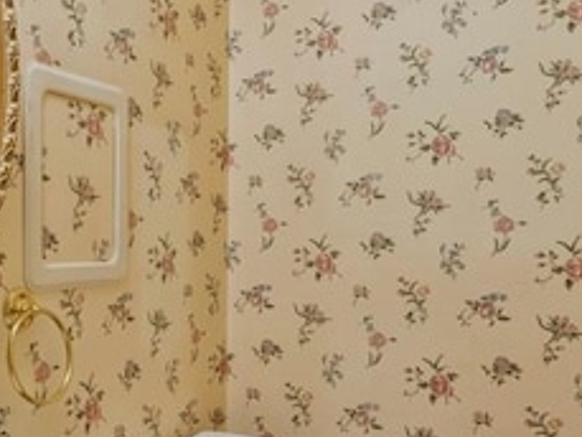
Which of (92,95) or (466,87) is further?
(466,87)

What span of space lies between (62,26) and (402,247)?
2.71 ft

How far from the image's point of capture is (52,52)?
3.79ft

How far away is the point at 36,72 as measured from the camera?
1.11m

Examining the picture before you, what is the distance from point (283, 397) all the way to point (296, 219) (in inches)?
16.1

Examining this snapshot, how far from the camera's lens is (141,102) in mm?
1402

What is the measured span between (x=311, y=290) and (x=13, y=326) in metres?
0.77

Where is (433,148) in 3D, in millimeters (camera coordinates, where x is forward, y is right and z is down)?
(1580, 289, -143)

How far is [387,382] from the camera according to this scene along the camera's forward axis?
1588 millimetres

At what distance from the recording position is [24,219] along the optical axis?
3.56 feet

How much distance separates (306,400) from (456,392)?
327 mm

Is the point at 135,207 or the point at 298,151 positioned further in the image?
the point at 298,151

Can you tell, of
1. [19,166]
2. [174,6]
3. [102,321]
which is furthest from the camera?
[174,6]

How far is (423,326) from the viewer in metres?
1.57

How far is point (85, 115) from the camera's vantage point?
123 centimetres

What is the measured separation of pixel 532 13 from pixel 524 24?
0.08 ft

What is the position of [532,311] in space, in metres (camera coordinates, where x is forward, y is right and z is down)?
(1.51, 0.47, 0.19)

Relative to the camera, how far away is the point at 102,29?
129 cm

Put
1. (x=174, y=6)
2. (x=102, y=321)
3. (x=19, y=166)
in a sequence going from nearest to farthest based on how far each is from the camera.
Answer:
1. (x=19, y=166)
2. (x=102, y=321)
3. (x=174, y=6)

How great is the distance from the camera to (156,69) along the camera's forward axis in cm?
145

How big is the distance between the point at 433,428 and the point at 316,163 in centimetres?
62

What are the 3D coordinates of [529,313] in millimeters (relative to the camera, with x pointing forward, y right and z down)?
(1510, 468, 193)

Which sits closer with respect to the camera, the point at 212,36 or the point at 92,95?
the point at 92,95
